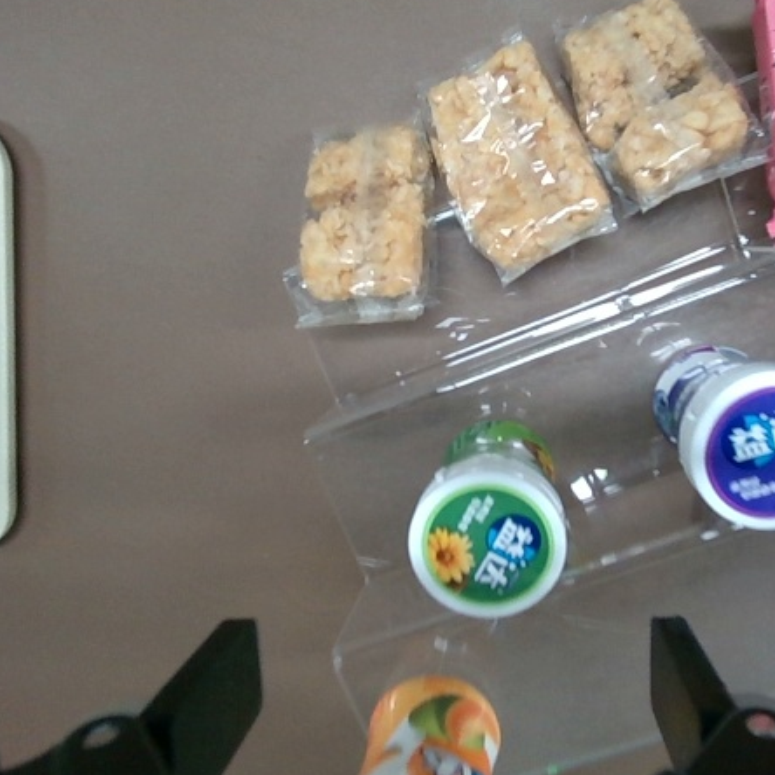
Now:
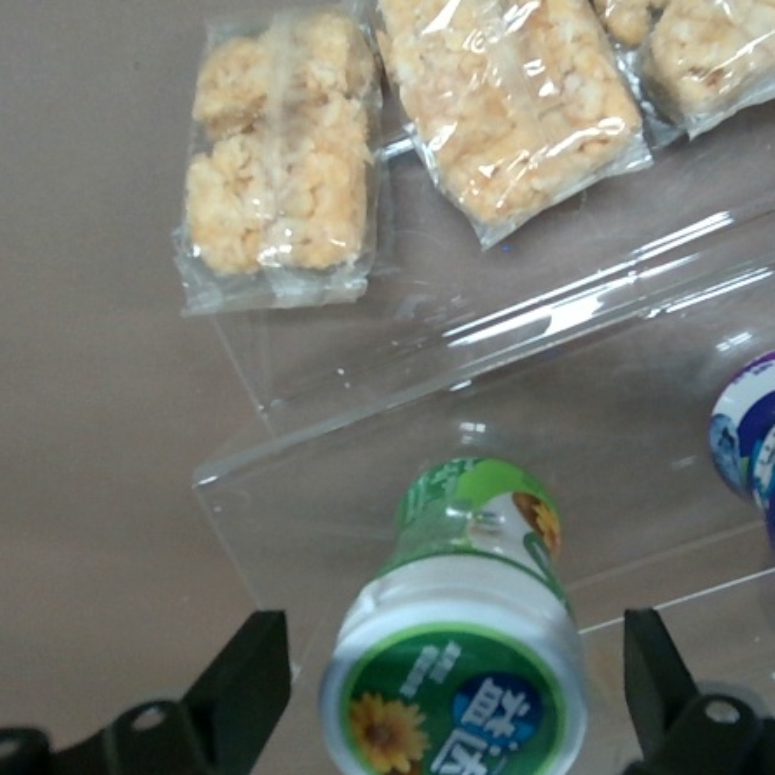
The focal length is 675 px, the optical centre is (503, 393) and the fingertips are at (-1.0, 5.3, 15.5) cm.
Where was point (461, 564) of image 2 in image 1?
[492, 458]
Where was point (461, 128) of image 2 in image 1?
[488, 203]
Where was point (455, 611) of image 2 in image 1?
[489, 478]
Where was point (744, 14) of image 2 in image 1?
[674, 134]
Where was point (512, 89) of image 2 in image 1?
[523, 179]
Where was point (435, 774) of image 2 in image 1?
[477, 582]
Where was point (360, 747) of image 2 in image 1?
[433, 565]
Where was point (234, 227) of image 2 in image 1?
[333, 269]
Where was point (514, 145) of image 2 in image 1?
[524, 216]
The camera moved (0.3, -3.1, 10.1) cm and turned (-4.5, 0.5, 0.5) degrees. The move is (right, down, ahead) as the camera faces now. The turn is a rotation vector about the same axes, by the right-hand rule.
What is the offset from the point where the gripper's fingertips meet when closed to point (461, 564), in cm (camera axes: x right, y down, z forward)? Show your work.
Same point in image 1: (492, 458)
Lens distortion: small
Corrected for the turn = (492, 458) rotated by (4.5, -0.5, -0.5) degrees = (487, 405)
Disparity in y = 405 - 564 = -159 px
Pixels from centre = 405 - 393 = 12 px
Depth = (focal length * move down - pixels from centre * move ahead) / disparity = (675 * (-3.1) - 12 * 10.1) / (-159) = (-2092.5 - 121.2) / (-159) = -2213.7 / (-159) = 13.9 cm
Right of the camera = (x - centre x) * depth / focal length = (461 - 503) * 13.9 / 675 = -0.9 cm
Down from the camera = (y - centre y) * depth / focal length = (564 - 393) * 13.9 / 675 = 3.5 cm
Offset = (right, down, depth) - fingertips = (-0.9, 3.5, 13.9) - (-1.0, 5.3, 15.5) = (0.1, -1.8, -1.6) cm
Between the fingers? no
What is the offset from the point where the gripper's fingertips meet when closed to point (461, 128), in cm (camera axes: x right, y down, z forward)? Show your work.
Same point in image 1: (488, 203)
Lens distortion: small
Corrected for the turn = (488, 203) rotated by (4.5, -0.5, -0.5) degrees = (480, 144)
Disparity in x = 480 - 461 = 19 px
Pixels from centre = 480 - 503 = -23 px
Depth = (focal length * move right - pixels from centre * move ahead) / disparity = (675 * 0.3 - (-23) * 10.1) / 19 = (202.5 - (-232.3)) / 19 = 434.8 / 19 = 22.9 cm
Right of the camera = (x - centre x) * depth / focal length = (461 - 503) * 22.9 / 675 = -1.4 cm
Down from the camera = (y - centre y) * depth / focal length = (128 - 393) * 22.9 / 675 = -9.0 cm
Offset = (right, down, depth) - fingertips = (-1.4, -9.0, 22.9) - (-1.0, 5.3, 15.5) = (-0.4, -14.3, 7.4) cm
Between the fingers? no
